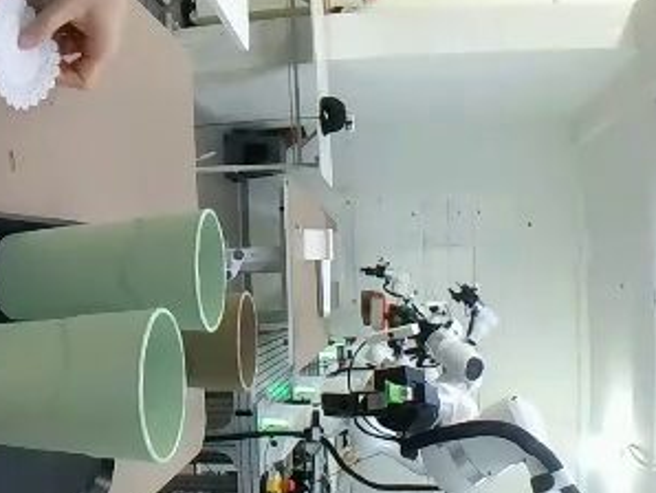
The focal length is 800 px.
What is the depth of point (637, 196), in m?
4.155
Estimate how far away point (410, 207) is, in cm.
511.7
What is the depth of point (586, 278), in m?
4.951
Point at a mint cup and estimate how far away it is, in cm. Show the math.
Location: (89, 386)
Opposite edges: (41, 321), (49, 451)
Size in pixels = sqrt((49 - 41)^2 + (451 - 321)^2) = 130 px
Physical size: about 7.2 cm
Distance = focal length * physical size / size in pixels = 800 * 7.2 / 130 = 44.3 cm
